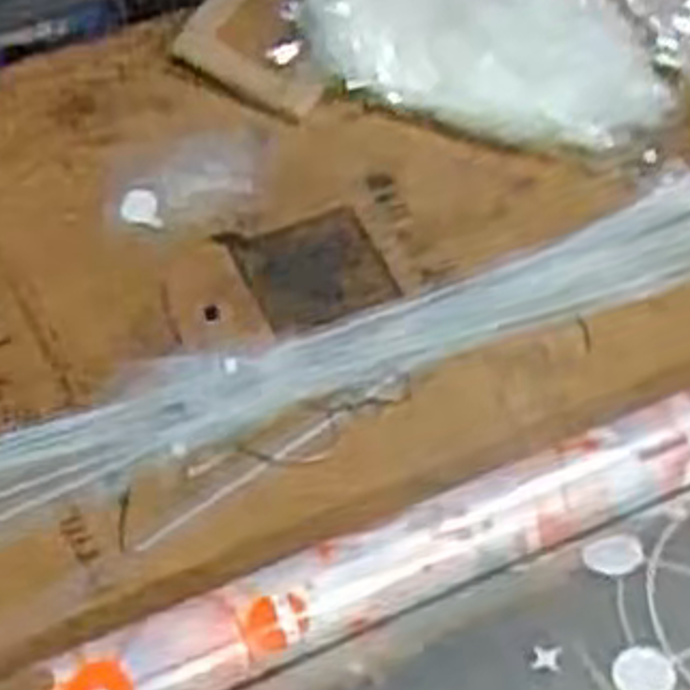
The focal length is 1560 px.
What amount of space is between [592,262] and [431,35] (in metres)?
0.19

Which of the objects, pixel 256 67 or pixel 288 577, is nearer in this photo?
pixel 288 577

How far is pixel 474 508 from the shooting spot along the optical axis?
0.78 metres

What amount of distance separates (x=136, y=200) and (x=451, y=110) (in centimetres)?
20.9

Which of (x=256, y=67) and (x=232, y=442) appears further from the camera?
(x=256, y=67)

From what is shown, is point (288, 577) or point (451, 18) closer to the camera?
point (288, 577)

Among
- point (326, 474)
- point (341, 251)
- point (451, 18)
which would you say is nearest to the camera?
point (326, 474)

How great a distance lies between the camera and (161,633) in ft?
2.38

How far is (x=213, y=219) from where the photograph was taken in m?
0.94

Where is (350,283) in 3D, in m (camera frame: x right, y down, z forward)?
(0.003, -0.034, 0.902)

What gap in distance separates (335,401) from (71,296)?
17.0 centimetres

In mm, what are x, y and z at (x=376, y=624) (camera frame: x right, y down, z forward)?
(15, 137, 757)

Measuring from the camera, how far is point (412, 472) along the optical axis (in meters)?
0.83

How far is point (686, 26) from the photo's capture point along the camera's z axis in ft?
3.36

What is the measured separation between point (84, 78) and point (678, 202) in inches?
14.55

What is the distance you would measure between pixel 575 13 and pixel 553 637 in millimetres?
449

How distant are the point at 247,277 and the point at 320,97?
0.14 meters

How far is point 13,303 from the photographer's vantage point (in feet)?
2.95

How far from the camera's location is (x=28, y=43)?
3.386 feet

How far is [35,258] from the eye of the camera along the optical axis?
3.028ft

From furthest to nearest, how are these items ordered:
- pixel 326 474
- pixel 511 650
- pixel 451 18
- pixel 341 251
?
pixel 451 18, pixel 341 251, pixel 326 474, pixel 511 650

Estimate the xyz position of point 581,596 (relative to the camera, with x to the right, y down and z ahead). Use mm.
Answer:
(115, 122, 747)

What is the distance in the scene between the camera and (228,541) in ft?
2.64
